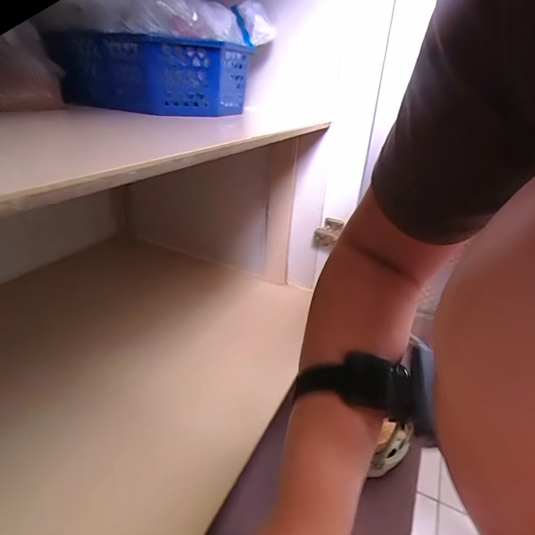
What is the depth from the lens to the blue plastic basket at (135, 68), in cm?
43.0
